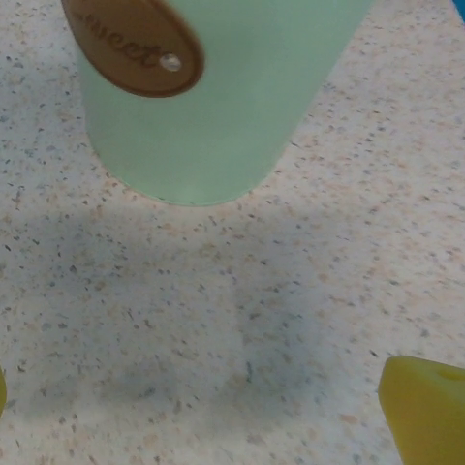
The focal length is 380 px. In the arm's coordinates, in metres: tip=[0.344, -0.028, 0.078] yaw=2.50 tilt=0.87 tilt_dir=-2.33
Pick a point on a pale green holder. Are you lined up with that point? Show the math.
Pale green holder: at (204, 107)
Spot straight below the gripper: (169, 386)
Error right in the image ≈ 0.004 m
Error up in the image ≈ 0.078 m
Image right, in the arm's axes = (cos(yaw), sin(yaw)) = (cos(2.50), sin(2.50)) = (-0.801, 0.598)
Image up, in the arm's axes = (-sin(yaw), cos(yaw)) = (-0.598, -0.801)
Move = error right * image right + error up * image up = 0.004 * (-0.801, 0.598) + 0.078 * (-0.598, -0.801) = (-0.050, -0.060) m
Goal = tip + move = (0.344, -0.028) + (-0.050, -0.060) = (0.294, -0.088) m
Distance to move = sqrt((-0.050)^2 + (-0.060)^2) = 0.078 m
Lined up (within 0.02 m)? 0.078 >= 0.02, so no
